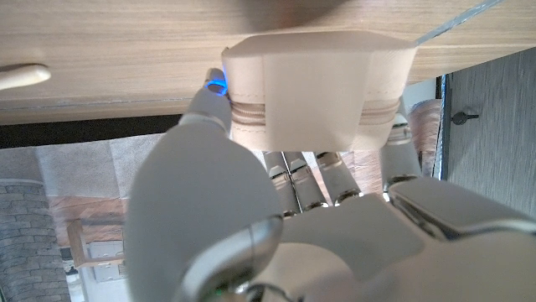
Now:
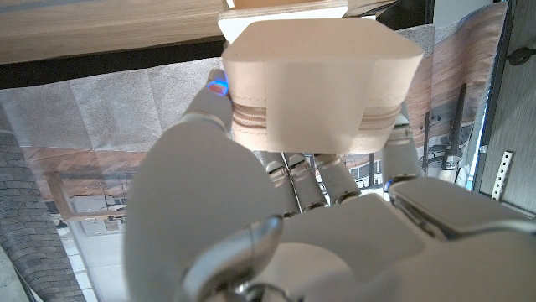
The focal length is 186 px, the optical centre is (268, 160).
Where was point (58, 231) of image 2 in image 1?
[67, 278]
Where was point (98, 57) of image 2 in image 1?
[135, 120]
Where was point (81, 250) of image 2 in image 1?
[88, 297]
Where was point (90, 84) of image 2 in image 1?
[127, 143]
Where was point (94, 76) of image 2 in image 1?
[132, 137]
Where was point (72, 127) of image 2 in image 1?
[103, 178]
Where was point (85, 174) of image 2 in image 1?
[106, 221]
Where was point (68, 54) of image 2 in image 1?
[109, 118]
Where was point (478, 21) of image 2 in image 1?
[425, 109]
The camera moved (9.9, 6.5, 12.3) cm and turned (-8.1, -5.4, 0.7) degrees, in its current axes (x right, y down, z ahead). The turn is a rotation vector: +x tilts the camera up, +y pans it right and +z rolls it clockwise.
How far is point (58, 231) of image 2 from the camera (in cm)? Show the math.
Same point in image 1: (67, 278)
Lens distortion: small, but non-square pixels can throw off triangulation
Estimated depth ≈ 67.0 cm
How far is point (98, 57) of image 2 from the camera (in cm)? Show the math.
Same point in image 1: (135, 120)
Lens distortion: small, but non-square pixels can throw off triangulation
Estimated depth ≈ 56.2 cm
